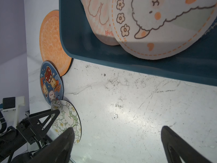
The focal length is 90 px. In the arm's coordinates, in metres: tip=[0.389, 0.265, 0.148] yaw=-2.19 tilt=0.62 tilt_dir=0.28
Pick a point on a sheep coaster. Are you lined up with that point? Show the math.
Sheep coaster: at (157, 35)
Going straight down, the gripper lands at: (145, 99)
Offset right in the image ~ 0.023 m
Offset up in the image ~ 0.119 m
Image right, in the arm's axes = (cos(yaw), sin(yaw)) = (cos(-2.19), sin(-2.19)) = (-0.580, -0.814)
Image up, in the arm's axes = (-sin(yaw), cos(yaw)) = (0.814, -0.580)
Move = offset right * image right + offset up * image up = 0.023 * (-0.580, -0.814) + 0.119 * (0.814, -0.580) = (0.084, -0.088) m
New position = tip + move = (0.389, 0.265) + (0.084, -0.088) = (0.473, 0.177) m
Length of the move = sqrt(0.084**2 + (-0.088)**2) = 0.122 m
Lined up (within 0.02 m)? 0.122 >= 0.02, so no
